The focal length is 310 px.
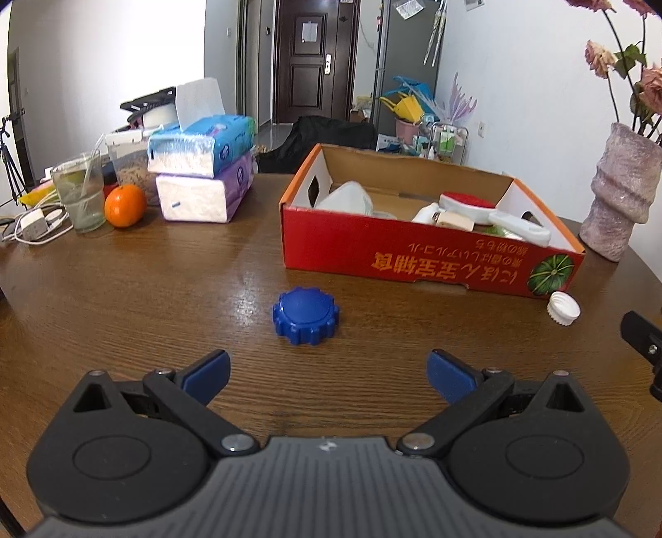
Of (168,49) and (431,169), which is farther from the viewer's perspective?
(168,49)

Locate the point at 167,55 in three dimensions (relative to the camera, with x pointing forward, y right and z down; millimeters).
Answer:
(1855, -1368, -1871)

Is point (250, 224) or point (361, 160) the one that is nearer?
point (250, 224)

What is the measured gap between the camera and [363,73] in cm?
372.7

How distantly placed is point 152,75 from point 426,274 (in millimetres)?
2919

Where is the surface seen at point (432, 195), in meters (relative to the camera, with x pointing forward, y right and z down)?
(0.469, 0.166, -0.131)

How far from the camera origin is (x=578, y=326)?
26.4 cm

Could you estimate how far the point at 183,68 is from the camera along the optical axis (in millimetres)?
1956

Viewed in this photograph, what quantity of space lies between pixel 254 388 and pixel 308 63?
4.71 meters

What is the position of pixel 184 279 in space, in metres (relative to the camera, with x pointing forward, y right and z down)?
(0.291, -0.147, 0.003)

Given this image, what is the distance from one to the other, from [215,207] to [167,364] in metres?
0.22

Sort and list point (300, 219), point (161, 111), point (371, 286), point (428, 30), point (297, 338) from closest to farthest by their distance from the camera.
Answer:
point (297, 338) → point (300, 219) → point (371, 286) → point (161, 111) → point (428, 30)

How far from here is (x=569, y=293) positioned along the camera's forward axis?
1.023 ft

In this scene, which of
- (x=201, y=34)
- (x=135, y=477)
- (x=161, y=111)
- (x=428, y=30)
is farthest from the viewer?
(x=428, y=30)

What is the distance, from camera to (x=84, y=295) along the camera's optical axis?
0.846 ft

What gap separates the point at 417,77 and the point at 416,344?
2933 mm

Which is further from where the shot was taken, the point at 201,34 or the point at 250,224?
the point at 201,34

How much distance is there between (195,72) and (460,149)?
216.3 cm

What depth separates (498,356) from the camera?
236 mm

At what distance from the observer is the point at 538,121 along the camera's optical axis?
94.8 centimetres

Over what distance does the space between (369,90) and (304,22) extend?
142.7cm

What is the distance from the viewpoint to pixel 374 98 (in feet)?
8.51

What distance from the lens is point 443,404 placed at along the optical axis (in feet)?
0.66
